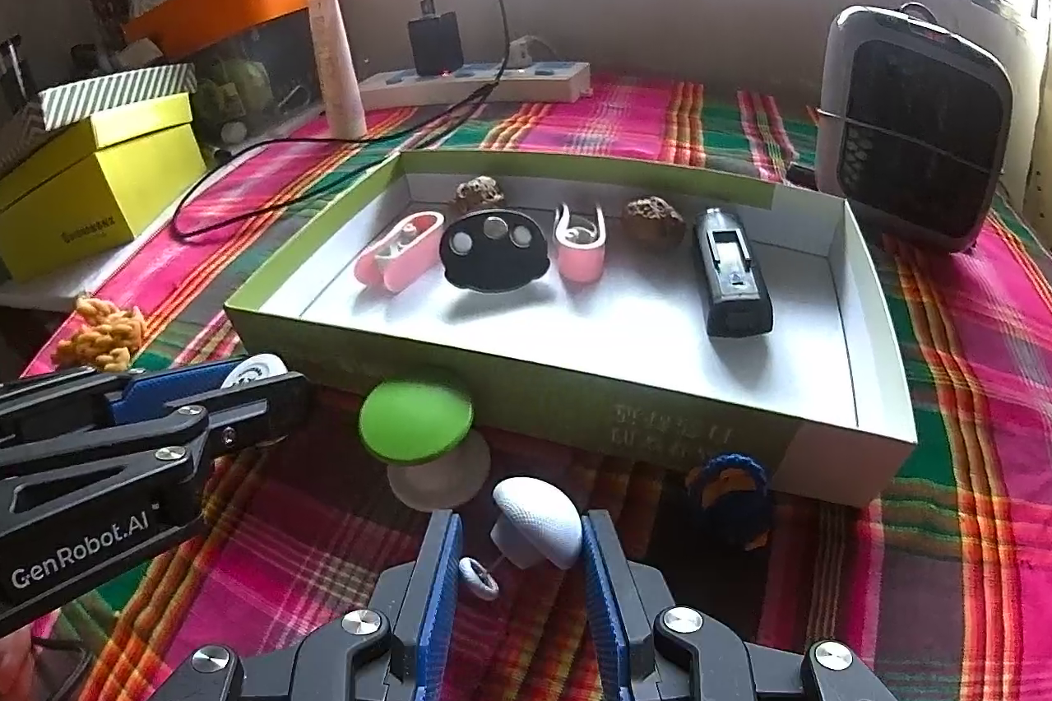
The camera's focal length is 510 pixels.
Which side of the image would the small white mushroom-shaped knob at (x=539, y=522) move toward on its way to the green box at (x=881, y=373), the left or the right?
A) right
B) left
A) right
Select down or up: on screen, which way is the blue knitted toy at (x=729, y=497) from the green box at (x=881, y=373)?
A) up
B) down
B) down
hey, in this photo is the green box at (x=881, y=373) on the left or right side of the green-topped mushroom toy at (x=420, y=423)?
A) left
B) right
B) right
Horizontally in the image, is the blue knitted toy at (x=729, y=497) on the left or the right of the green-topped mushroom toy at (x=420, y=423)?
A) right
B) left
A) right
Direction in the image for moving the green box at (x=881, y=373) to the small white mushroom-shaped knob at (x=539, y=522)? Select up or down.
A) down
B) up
A) down
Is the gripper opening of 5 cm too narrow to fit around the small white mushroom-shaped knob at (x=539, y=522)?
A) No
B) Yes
A) No
